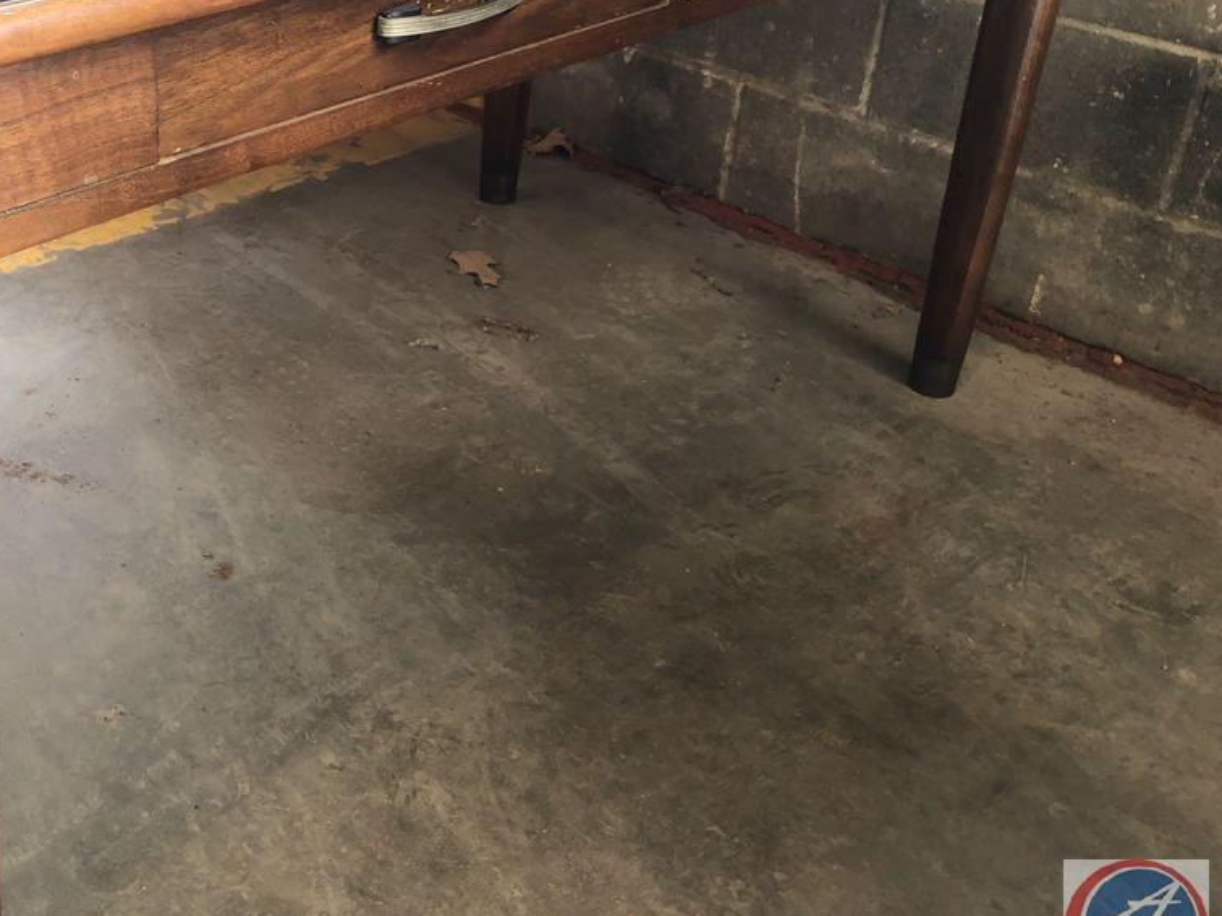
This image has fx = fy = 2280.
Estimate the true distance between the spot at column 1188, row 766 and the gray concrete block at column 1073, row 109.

Around 0.98 meters

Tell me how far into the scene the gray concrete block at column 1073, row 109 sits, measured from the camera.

Around 2.89 meters

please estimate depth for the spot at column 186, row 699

Around 2.27 meters

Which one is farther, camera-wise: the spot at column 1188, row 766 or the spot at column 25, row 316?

The spot at column 25, row 316

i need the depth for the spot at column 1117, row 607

Around 2.43 meters

